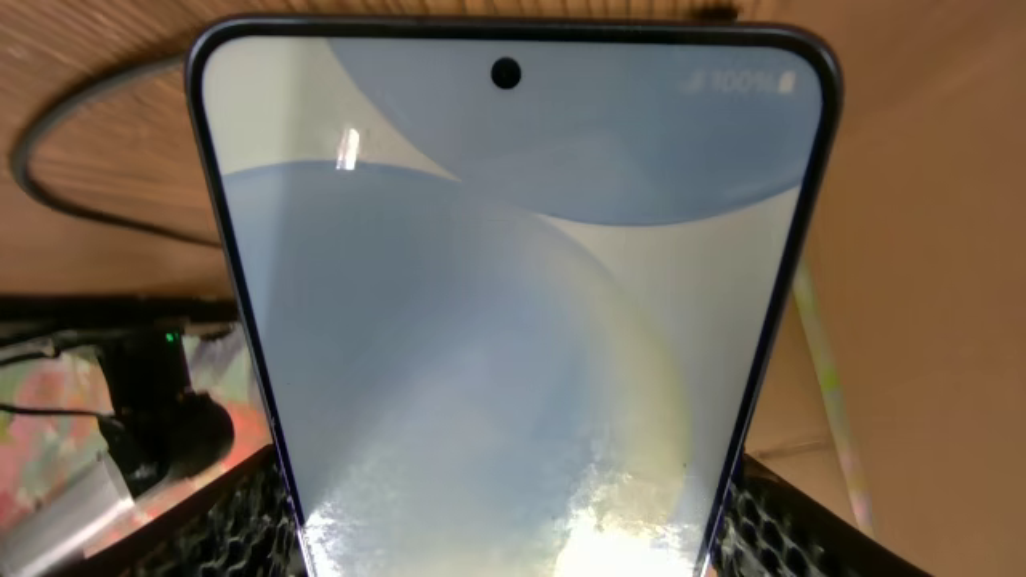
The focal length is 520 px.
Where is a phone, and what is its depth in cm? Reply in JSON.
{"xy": [515, 193], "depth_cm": 6.6}
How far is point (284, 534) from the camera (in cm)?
8.7
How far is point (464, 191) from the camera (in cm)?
6.6
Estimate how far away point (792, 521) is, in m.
0.07
